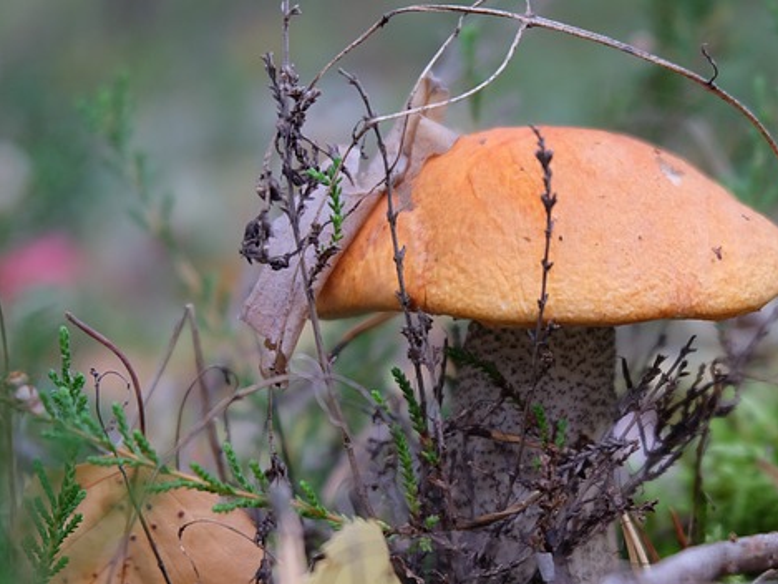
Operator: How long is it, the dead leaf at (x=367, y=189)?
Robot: 6.1 cm
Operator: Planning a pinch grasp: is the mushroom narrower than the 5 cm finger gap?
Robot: Nope
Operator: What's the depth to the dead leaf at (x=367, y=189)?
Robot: 27.6 cm
